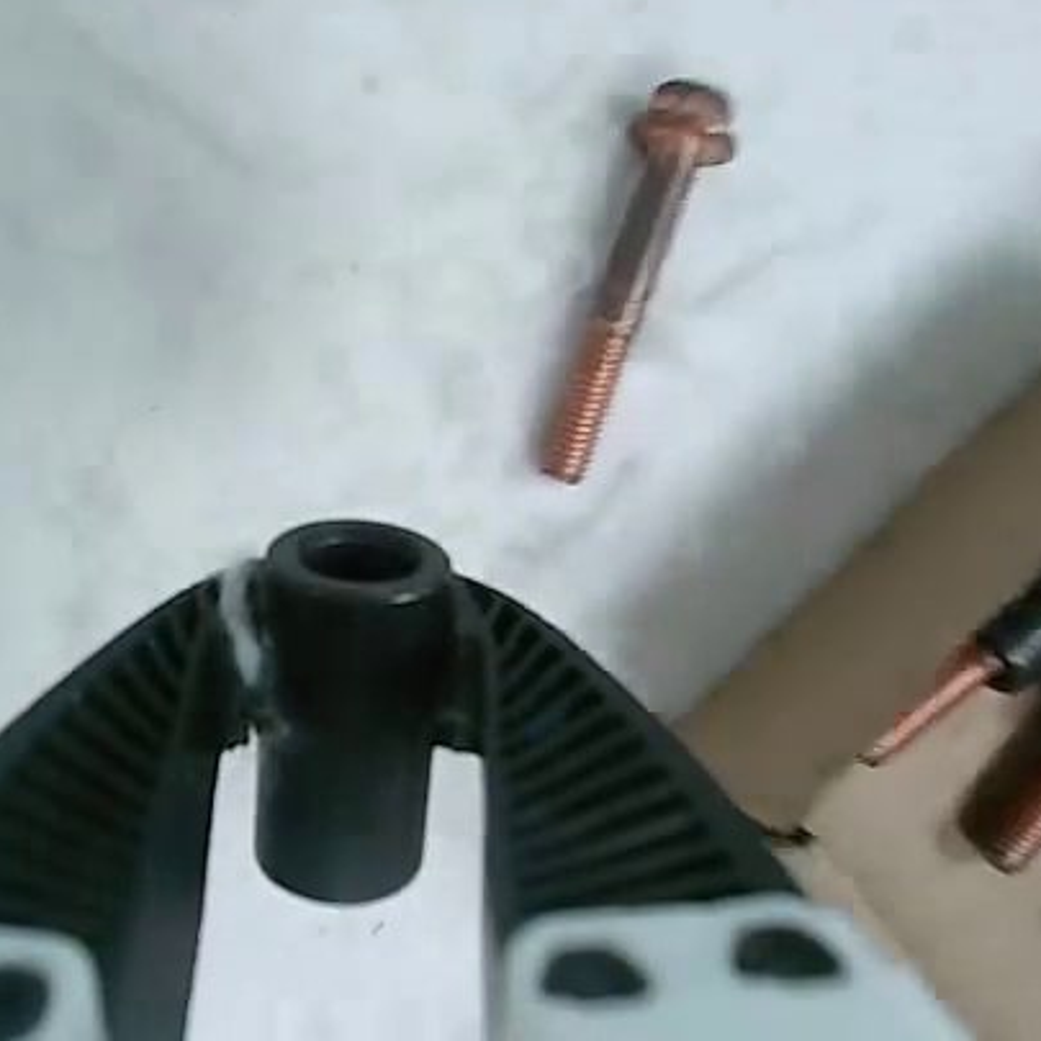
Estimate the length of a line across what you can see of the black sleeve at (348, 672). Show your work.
Real span ≈ 4.1 cm
Edges: (348, 523), (348, 903)
Apparent span = 903 - 523 = 380 px
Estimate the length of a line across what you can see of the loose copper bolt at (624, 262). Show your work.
Real span ≈ 6.9 cm
Edges: (535, 456), (707, 85)
Apparent span = √((707 - 535)² + (456 - 85)²) = 409 px
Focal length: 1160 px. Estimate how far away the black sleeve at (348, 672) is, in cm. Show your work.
Depth = focal length · real span / apparent span = 1160 · 4.1 / 380 = 12.5 cm
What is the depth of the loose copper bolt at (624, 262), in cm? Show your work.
Depth = focal length · real span / apparent span = 1160 · 6.9 / 409 = 19.6 cm
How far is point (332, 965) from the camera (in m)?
0.188
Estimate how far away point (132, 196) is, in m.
0.185
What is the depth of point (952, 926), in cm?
20.9
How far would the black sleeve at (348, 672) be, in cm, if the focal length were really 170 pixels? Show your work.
Depth = focal length · real span / apparent span = 170 · 4.1 / 380 = 1.8 cm
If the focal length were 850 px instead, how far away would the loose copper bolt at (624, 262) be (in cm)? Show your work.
Depth = focal length · real span / apparent span = 850 · 6.9 / 409 = 14.3 cm
